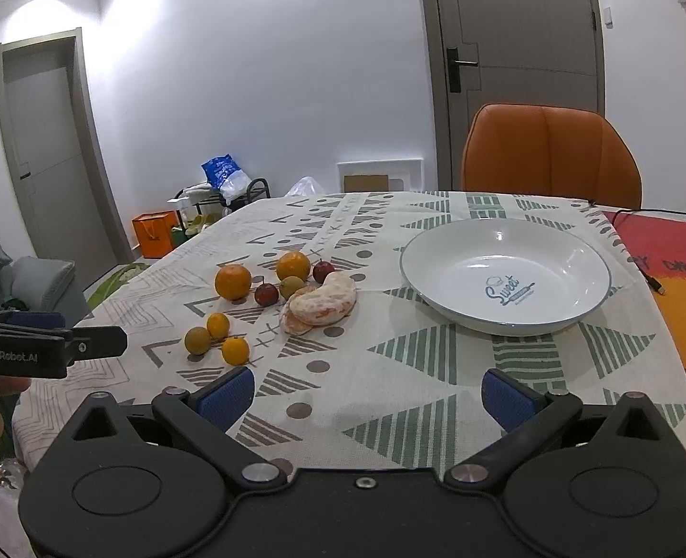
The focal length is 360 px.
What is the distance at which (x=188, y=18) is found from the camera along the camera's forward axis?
1.632 m

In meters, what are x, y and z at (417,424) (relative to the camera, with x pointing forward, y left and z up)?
(0.215, -0.047, -0.095)

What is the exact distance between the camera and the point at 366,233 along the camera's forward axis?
0.479 m

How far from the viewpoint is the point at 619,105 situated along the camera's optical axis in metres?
1.084

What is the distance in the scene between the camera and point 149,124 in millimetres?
2101

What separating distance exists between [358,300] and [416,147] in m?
1.554

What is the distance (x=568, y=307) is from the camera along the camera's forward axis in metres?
0.276

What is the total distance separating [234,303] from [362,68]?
1622 mm

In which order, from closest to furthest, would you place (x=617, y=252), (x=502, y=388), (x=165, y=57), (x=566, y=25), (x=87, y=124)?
(x=502, y=388), (x=617, y=252), (x=566, y=25), (x=165, y=57), (x=87, y=124)

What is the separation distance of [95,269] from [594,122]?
3128mm

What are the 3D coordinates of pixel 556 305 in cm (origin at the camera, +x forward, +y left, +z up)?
(28.6, -19.6, -2.4)

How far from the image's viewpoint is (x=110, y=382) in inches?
11.24

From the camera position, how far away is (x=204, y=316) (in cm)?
37.3

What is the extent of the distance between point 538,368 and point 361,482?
0.234 m

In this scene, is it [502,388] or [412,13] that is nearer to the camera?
[502,388]

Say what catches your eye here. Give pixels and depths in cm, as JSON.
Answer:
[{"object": "white bowl", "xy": [506, 275], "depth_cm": 34.4}, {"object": "orange chair", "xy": [552, 156], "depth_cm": 73.4}]

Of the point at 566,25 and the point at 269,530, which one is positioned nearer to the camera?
the point at 269,530

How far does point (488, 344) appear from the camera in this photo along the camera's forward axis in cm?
27.0
